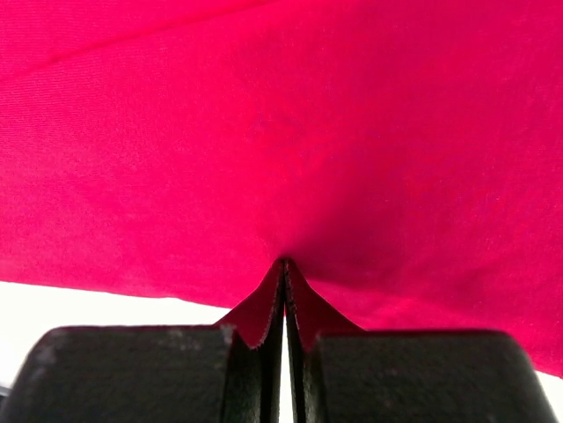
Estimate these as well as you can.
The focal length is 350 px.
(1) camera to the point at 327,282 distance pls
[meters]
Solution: 0.144 meters.
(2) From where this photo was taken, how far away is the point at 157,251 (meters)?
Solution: Estimated at 0.165 meters.
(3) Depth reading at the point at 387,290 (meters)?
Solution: I'd say 0.140 meters.
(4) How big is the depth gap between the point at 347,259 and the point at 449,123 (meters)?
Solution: 0.043 meters more distance.
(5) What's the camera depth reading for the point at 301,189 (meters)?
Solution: The point at 301,189 sits about 0.118 meters away.
